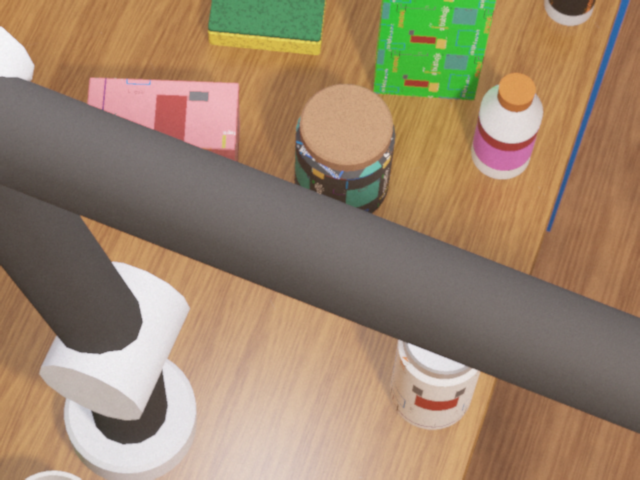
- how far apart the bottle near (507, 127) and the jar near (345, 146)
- 0.14m
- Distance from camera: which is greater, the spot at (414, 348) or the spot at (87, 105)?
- the spot at (414, 348)
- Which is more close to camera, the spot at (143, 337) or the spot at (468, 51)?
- the spot at (143, 337)
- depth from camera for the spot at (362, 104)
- 1.38m
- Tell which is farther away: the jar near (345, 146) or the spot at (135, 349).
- the jar near (345, 146)
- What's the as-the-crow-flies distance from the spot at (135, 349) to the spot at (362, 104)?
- 0.32m
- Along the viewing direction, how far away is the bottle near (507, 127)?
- 1.40m
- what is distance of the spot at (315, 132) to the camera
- 1.37m
